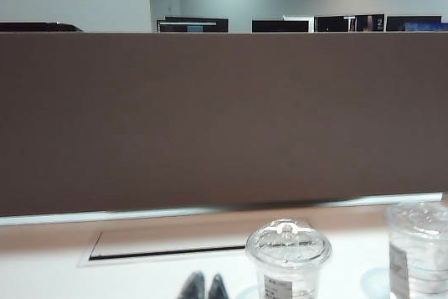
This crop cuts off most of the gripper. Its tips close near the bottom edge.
Sideways, where's the coffee cup @ (287,277) compared to the fingertips in inches?
=> It comes to 2.1in right.
How far forward until the jaws are level with the coffee cup @ (287,277) in inches?
=> 8.5in or so.
